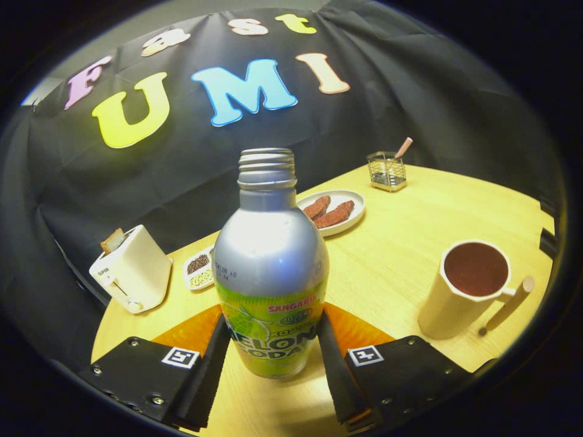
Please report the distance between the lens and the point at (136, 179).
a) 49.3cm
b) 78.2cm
a)
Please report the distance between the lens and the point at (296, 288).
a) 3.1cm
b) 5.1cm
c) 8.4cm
c)
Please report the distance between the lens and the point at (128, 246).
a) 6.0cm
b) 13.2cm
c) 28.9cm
c)
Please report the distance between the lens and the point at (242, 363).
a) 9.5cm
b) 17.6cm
b)
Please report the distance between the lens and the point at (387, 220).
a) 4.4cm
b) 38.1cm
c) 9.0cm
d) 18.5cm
b)
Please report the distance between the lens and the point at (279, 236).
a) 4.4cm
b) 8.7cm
b)
